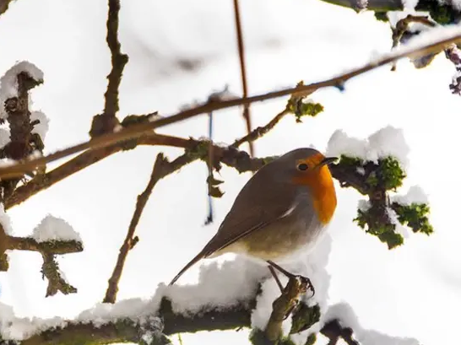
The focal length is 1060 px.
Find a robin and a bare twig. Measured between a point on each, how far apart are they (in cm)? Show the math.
Robin: at (277, 212), depth ≈ 80.0 cm
Bare twig: at (110, 19), depth ≈ 67.0 cm
Offset across the image ≈ 17.5 cm
Depth offset = 80.0 - 67.0 = 13.0 cm
Distance = √(offset across the image² + depth offset²) = √(17.5² + 13.0²) = 21.8 cm
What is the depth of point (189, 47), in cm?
74.6
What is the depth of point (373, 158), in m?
0.687
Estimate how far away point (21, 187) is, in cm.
66.9
